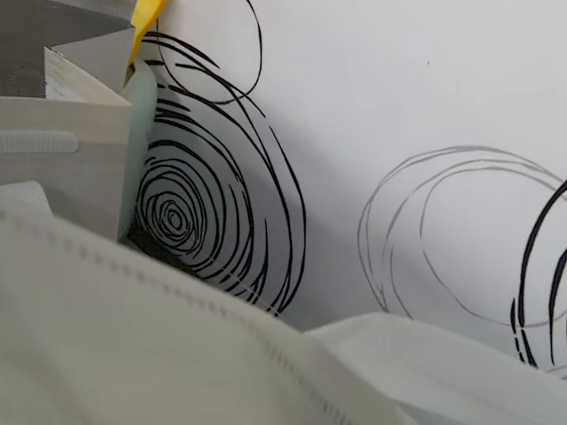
Is the distance from the camera to the spot at (526,44) smaller than the distance from the camera to the spot at (249,23)?
A) Yes B) No
Answer: A
Please tell me the depth of the spot at (231,69) as seen from the camera.
A) 70.9 cm B) 46.9 cm
Answer: B
Along the viewing direction, how far away is the spot at (158,199)?
A) 57.8 cm B) 25.1 cm C) 38.1 cm D) 16.5 cm
Answer: A
From where this photo was taken, how far away is the spot at (260,188)?
A) 50.0 cm B) 18.9 cm C) 30.7 cm D) 11.6 cm
Answer: A
